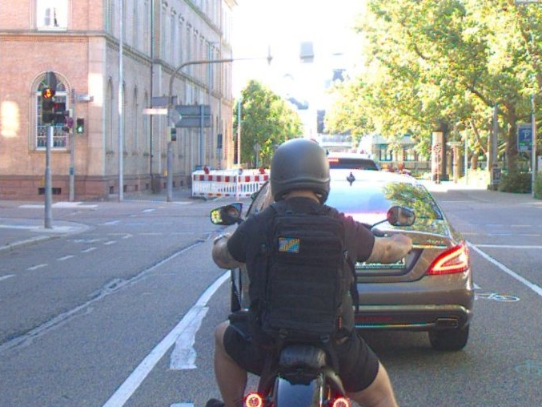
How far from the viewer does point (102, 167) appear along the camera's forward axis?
48693mm

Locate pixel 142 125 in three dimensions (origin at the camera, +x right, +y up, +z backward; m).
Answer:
(-5.69, 3.31, -57.66)

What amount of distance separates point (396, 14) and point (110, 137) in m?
28.0

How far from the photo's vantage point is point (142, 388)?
29.9 feet

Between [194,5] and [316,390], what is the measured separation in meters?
70.5

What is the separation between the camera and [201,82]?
262ft

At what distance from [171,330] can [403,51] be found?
64599mm

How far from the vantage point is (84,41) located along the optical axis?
48.6 metres

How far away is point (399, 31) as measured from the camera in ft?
254

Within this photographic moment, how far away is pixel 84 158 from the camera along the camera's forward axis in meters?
48.8

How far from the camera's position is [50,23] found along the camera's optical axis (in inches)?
1943

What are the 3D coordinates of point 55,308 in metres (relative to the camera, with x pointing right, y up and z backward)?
(-2.32, -1.08, -14.27)

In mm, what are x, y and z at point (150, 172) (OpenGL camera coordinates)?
(-5570, 1361, -60430)

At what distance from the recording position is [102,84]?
4860 centimetres

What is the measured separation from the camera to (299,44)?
169ft

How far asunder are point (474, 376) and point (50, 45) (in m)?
41.2
